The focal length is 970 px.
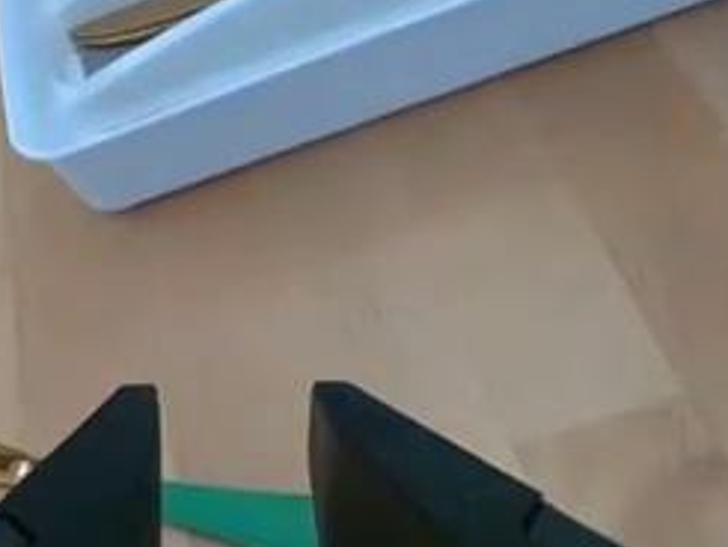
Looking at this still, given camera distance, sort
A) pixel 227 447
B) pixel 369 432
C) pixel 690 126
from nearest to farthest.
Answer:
1. pixel 369 432
2. pixel 227 447
3. pixel 690 126

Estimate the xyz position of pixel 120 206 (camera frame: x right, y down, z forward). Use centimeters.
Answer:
(-8.6, -2.4, 33.4)

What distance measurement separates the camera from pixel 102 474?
7.7cm

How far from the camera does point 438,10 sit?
31.1 centimetres

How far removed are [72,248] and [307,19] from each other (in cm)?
12.1

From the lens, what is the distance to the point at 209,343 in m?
0.309

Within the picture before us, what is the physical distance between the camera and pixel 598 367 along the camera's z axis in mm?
287

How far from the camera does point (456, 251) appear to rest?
0.316 m

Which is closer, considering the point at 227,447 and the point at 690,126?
the point at 227,447

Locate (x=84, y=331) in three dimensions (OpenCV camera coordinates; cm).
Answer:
(-9.5, 2.0, 31.9)

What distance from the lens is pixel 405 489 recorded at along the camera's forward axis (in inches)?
3.16

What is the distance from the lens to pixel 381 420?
97mm

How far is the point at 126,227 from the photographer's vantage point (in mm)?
342

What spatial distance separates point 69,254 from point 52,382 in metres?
0.052

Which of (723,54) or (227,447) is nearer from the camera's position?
(227,447)

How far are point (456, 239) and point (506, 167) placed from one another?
0.031 meters

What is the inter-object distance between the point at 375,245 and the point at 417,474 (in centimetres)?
24.0

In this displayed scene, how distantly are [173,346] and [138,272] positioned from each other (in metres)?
0.035

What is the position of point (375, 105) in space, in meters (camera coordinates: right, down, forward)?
(0.002, -0.057, 0.337)

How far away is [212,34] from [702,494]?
0.217 metres

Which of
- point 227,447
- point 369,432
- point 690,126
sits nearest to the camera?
point 369,432

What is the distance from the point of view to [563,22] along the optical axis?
334mm
